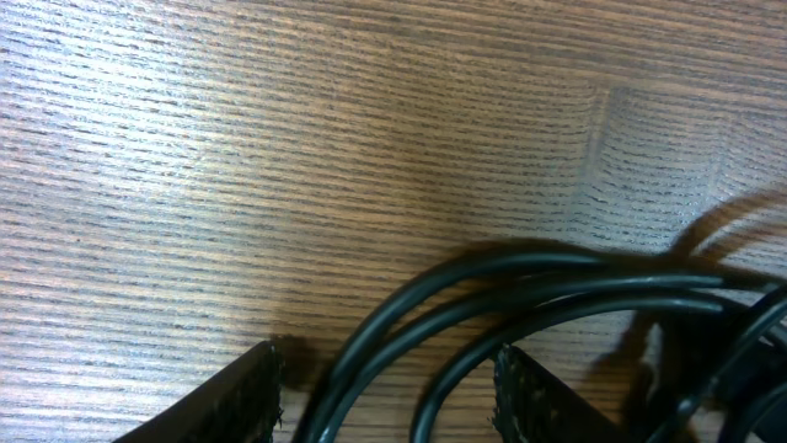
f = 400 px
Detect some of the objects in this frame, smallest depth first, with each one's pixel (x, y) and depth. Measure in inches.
1. black cable: [369, 332], 3.9 in
2. black cable: [535, 291], 3.9 in
3. black cable: [558, 311], 4.0 in
4. black cable: [748, 327], 4.1 in

